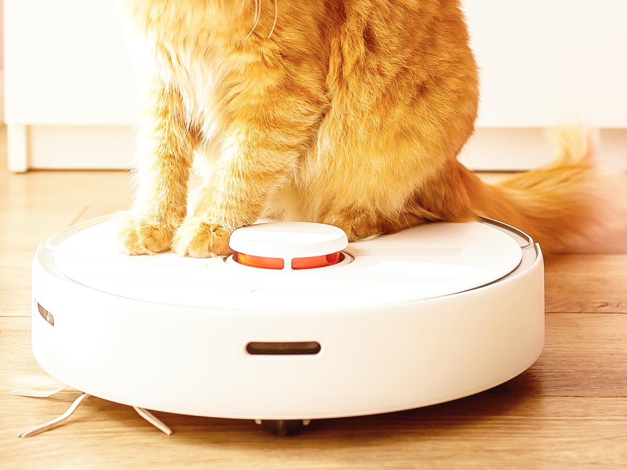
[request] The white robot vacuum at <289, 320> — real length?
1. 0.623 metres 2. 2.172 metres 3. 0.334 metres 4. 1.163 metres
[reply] 3. 0.334 metres
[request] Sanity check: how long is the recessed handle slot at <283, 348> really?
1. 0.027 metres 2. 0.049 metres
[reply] 2. 0.049 metres
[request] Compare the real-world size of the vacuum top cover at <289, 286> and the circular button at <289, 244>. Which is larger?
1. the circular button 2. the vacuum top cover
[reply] 2. the vacuum top cover
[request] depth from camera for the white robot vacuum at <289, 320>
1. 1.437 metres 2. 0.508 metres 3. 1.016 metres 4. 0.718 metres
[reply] 4. 0.718 metres
